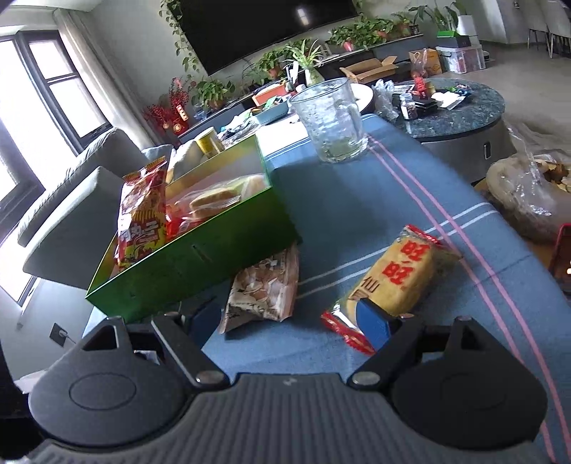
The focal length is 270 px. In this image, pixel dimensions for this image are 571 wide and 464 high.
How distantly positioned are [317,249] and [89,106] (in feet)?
8.11

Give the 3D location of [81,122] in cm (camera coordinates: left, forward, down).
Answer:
(165.2, 149.6, -92.7)

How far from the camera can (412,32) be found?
5.806 ft

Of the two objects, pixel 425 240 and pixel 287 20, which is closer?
pixel 425 240

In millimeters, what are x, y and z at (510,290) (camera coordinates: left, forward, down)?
(-144, 125, 34)

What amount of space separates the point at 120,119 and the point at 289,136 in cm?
187.0

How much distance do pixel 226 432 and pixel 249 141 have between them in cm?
38.6

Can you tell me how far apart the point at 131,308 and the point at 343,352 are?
0.804 feet

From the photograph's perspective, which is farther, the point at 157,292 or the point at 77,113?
the point at 77,113

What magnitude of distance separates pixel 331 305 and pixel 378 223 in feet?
0.29

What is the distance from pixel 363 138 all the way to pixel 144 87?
2544 mm

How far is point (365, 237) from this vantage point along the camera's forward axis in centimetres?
22.2

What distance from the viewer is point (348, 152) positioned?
0.32 meters

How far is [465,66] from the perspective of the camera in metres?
1.62

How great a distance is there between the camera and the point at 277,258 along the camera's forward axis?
0.738 ft

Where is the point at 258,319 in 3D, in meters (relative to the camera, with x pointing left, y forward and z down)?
(0.024, 0.206, 0.064)

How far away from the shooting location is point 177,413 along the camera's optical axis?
1.66 inches

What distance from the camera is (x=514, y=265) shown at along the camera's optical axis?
134 mm

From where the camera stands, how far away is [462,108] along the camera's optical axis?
0.64m

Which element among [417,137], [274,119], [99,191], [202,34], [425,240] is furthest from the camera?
[202,34]

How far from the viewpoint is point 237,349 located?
19.6 centimetres

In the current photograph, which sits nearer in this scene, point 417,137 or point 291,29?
point 417,137

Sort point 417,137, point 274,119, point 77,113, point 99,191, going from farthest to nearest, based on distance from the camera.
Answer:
point 77,113 → point 274,119 → point 417,137 → point 99,191
